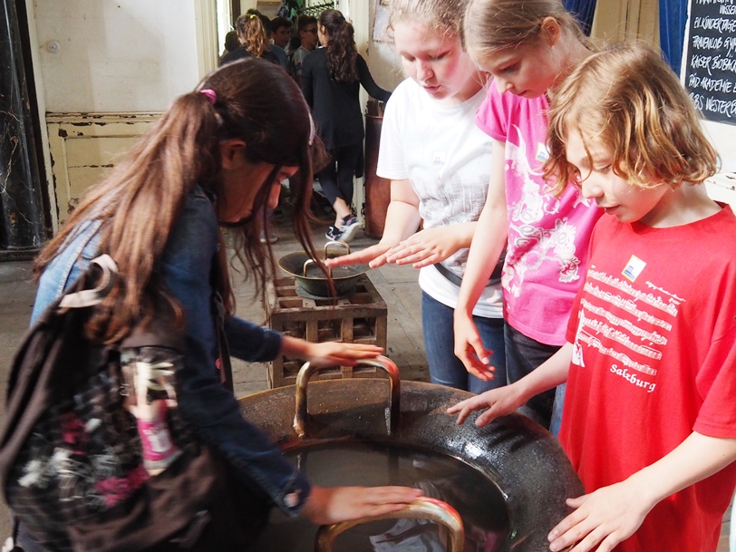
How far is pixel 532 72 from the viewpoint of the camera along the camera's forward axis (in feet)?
4.28

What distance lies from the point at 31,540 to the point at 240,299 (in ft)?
10.8

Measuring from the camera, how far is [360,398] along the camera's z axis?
4.51 feet

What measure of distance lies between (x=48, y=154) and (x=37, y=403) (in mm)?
5132

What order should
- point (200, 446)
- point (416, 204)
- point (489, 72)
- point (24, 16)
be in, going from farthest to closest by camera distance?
point (24, 16), point (416, 204), point (489, 72), point (200, 446)

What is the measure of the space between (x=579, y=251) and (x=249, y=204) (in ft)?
2.16

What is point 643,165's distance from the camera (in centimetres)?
101

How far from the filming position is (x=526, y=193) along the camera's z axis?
143cm

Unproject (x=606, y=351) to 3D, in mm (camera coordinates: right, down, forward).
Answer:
(384, 121, 1141)

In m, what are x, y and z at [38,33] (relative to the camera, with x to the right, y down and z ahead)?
(-2.35, -1.73, 5.25)

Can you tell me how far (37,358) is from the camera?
84 centimetres

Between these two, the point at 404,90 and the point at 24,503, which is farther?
the point at 404,90

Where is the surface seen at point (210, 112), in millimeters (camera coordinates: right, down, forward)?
(-200, -208, 928)

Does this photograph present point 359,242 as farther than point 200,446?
Yes

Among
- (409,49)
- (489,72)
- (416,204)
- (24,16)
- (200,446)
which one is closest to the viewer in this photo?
(200,446)

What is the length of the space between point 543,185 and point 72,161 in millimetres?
4928

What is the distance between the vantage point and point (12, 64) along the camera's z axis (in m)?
4.81

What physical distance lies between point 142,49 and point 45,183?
1.23 metres

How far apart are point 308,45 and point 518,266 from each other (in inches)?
203

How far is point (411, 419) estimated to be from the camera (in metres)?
1.32

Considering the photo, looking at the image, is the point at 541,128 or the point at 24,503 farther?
the point at 541,128

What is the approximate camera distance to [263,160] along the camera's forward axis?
1000mm

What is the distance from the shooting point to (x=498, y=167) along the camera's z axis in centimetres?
151
